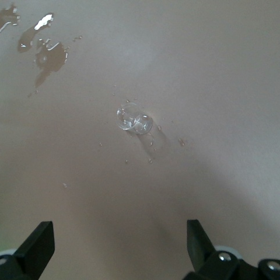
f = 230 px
The forward distance from the fingertips along the gripper's pointing direction to the cup located at (133, 120) is 12.3 inches.
You point straight at the cup located at (133, 120) after moving 0.4 inches right and 2.6 inches up.
